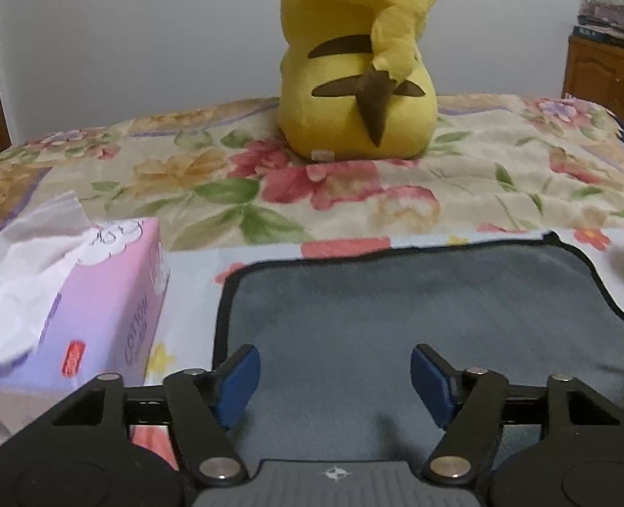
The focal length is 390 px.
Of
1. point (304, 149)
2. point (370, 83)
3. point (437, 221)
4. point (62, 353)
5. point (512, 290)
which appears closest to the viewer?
point (62, 353)

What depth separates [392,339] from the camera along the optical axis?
0.741 ft

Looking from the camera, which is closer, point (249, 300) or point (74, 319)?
point (74, 319)

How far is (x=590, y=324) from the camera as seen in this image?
8.67 inches

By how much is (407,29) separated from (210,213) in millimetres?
322

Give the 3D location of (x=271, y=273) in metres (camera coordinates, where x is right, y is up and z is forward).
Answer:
(-0.030, -0.014, 0.286)

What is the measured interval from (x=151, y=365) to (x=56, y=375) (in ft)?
0.266

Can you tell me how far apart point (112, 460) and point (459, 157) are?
557 millimetres

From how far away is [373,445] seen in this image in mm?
160

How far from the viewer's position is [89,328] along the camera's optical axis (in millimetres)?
173

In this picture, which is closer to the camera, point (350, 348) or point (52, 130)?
point (350, 348)

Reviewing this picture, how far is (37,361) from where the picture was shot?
15.1cm

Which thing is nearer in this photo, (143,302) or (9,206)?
(143,302)

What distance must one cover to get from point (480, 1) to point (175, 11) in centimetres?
121.0

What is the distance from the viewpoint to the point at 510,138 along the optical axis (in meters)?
0.620

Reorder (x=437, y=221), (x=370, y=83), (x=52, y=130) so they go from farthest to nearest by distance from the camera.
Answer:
(x=52, y=130)
(x=370, y=83)
(x=437, y=221)

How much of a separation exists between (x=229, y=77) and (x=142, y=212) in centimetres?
113.1

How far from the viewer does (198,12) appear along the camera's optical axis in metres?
1.204

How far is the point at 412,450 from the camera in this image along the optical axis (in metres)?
0.157

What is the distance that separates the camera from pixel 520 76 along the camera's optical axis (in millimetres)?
1458

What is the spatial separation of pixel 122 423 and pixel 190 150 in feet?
1.902

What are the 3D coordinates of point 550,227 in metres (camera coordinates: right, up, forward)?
(0.272, 0.032, 0.385)

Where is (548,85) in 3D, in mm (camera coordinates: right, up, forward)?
(1111, 814, 1480)
